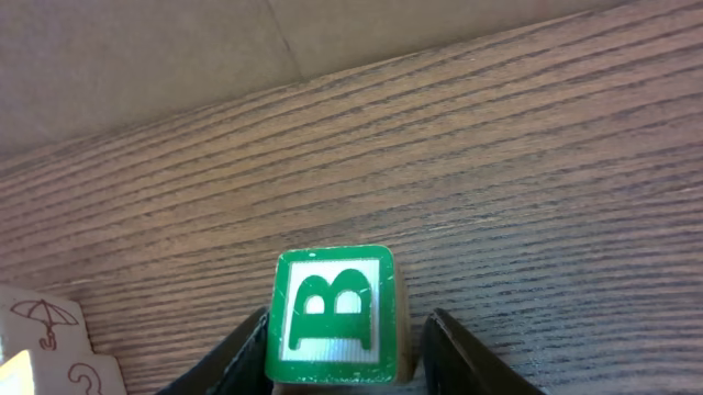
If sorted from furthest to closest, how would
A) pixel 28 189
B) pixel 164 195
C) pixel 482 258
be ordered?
1. pixel 28 189
2. pixel 164 195
3. pixel 482 258

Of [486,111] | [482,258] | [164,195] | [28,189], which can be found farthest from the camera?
[28,189]

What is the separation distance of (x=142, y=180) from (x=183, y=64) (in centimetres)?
5.6

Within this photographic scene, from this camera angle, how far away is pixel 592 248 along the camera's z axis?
10.1 centimetres

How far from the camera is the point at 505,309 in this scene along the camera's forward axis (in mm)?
99

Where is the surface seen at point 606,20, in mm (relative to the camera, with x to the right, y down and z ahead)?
(101, -69, 138)

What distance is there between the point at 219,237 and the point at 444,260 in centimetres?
8.3

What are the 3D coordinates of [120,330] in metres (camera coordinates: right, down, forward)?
(-0.083, 0.049, 0.128)

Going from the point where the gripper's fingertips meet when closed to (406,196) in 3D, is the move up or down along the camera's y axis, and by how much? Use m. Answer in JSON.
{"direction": "up", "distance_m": 0.035}

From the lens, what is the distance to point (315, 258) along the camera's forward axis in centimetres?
8.6

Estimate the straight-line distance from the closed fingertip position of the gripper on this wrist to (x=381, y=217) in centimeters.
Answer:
4.1

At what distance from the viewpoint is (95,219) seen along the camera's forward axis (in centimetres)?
15.8

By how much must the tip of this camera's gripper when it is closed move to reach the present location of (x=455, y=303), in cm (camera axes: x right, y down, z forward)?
(3.1, -0.4, 0.9)

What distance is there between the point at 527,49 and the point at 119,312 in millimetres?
187

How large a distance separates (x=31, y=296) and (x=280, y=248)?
0.09 metres

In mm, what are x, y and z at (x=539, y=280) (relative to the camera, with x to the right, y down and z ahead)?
(54, 24, 100)

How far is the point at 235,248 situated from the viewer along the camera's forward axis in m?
0.13

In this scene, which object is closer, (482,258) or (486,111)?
(482,258)

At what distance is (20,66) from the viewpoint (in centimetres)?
15.3

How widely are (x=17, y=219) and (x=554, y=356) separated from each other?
0.23m

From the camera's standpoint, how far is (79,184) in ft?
0.56

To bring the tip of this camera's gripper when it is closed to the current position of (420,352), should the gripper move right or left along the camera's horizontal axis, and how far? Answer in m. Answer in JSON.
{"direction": "right", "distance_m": 0.020}

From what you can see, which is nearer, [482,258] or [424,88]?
[482,258]

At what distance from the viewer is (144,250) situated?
0.467 ft

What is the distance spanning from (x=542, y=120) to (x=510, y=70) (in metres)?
0.03

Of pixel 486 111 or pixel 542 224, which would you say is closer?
pixel 542 224

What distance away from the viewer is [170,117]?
0.587ft
